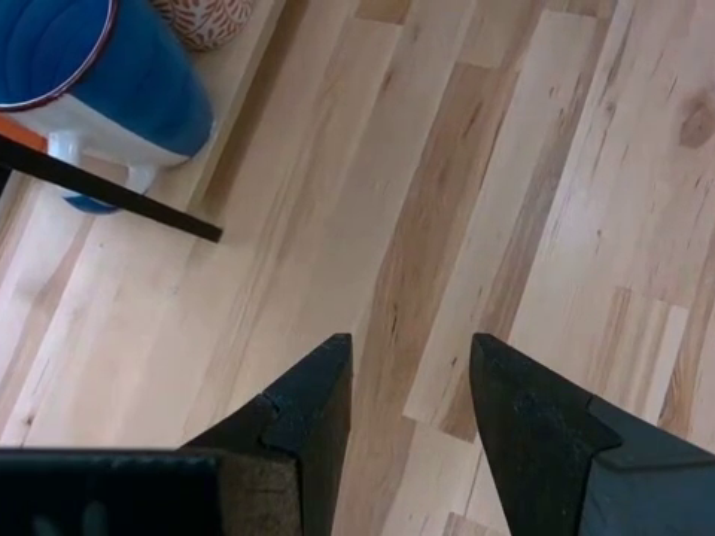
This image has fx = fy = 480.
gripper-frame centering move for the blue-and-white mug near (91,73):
13.0 centimeters to the left and 6.5 centimeters up
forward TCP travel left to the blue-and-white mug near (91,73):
12.1 centimeters
